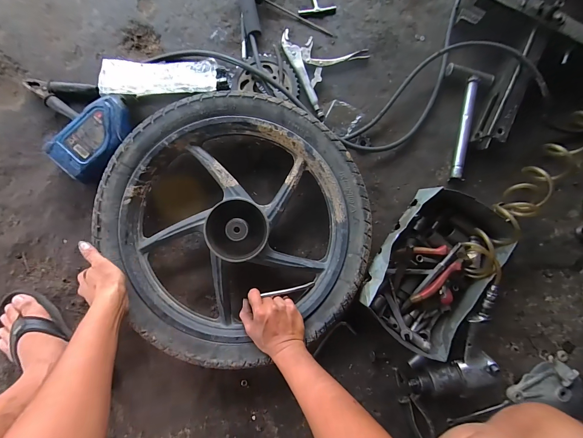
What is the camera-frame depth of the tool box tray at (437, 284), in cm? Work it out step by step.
Edges: (478, 200), (394, 338)
True span across the view ≈ 34.3 cm
Apparent span = √((478 - 394)² + (338 - 200)²) = 162 px
Focal length ≈ 270 px
Depth = focal length × true span / apparent span = 270 × 34.3 / 162 = 57.2 cm
